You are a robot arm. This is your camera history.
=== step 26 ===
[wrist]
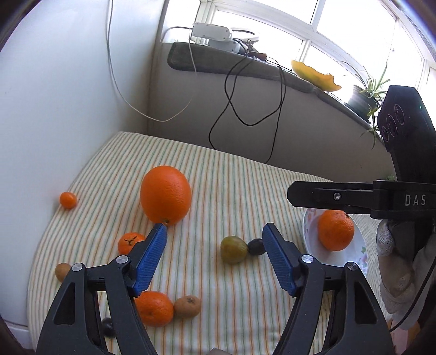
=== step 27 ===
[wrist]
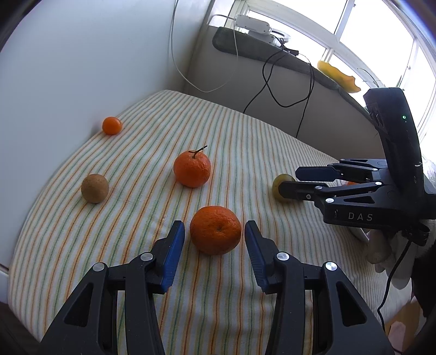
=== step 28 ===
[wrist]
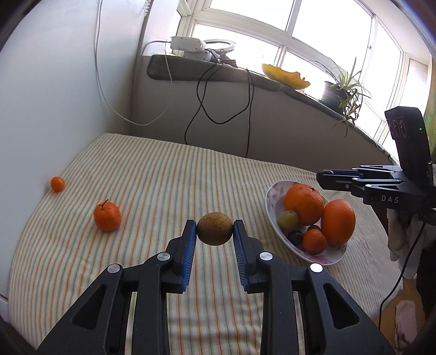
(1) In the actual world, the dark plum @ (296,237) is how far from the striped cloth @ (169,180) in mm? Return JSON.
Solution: {"value_mm": 220}
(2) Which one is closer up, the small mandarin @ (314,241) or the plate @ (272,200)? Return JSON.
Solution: {"value": "small mandarin"}
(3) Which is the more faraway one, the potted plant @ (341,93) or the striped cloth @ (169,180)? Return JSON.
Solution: {"value": "potted plant"}
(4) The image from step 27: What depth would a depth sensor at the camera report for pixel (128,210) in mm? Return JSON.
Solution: {"value_mm": 130}
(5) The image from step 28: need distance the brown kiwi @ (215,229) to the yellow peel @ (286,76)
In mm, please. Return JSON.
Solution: {"value_mm": 548}
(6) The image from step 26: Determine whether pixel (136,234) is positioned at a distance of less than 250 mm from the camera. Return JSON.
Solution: {"value": true}
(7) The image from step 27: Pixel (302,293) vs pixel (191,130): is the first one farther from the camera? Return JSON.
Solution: {"value": false}
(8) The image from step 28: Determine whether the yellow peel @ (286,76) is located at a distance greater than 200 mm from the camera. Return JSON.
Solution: {"value": true}
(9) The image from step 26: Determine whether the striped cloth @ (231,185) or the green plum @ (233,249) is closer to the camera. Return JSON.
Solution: {"value": "green plum"}
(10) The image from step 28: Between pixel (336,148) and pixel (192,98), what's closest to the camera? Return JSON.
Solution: {"value": "pixel (192,98)"}
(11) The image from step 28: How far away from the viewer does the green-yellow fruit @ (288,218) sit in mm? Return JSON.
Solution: {"value_mm": 220}
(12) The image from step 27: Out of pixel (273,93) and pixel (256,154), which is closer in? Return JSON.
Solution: {"value": "pixel (256,154)"}
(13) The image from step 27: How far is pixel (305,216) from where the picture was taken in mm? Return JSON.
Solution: {"value_mm": 192}
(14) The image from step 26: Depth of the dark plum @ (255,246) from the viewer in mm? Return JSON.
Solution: {"value_mm": 194}
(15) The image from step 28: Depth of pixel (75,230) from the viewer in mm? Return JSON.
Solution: {"value_mm": 155}
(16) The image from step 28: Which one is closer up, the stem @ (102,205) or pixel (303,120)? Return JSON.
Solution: {"value": "stem @ (102,205)"}
